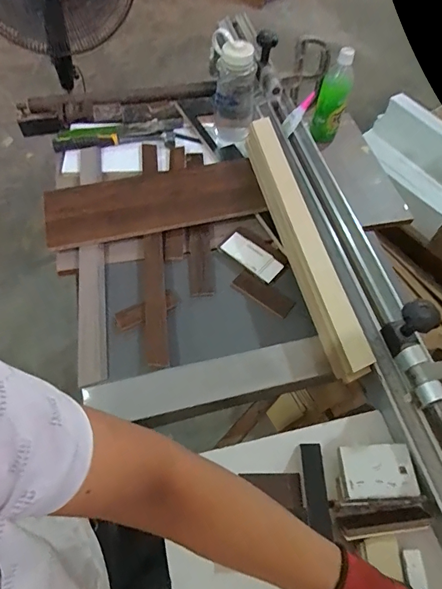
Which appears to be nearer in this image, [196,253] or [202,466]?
[202,466]

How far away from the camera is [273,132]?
0.803 m

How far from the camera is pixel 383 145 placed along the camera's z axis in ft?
5.786

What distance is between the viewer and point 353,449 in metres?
0.537

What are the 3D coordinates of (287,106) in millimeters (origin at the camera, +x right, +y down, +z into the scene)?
(147, -418, 885)

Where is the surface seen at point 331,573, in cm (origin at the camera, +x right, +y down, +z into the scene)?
(10.0, 25.3, 36.0)

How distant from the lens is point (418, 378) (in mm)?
538

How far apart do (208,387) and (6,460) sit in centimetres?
42.7

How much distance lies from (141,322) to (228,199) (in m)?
0.316

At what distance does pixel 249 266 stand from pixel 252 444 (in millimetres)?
335

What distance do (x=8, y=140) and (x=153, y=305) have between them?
2068mm

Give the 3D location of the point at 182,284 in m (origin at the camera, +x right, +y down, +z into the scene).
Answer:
(-0.072, -0.018, 0.755)

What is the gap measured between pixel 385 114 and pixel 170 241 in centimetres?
141.6

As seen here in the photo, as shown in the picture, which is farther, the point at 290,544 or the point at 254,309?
the point at 254,309

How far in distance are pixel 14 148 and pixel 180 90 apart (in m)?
1.647

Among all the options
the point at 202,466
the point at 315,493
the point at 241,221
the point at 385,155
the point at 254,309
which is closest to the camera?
the point at 202,466

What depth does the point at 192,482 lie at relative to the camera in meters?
0.343

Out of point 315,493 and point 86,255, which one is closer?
point 315,493

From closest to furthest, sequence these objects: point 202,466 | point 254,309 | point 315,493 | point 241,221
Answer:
1. point 202,466
2. point 315,493
3. point 254,309
4. point 241,221

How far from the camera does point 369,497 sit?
0.501 meters

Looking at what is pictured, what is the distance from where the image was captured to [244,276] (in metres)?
0.762

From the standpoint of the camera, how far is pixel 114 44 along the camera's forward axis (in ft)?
7.719

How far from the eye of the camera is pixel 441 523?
1.666 feet
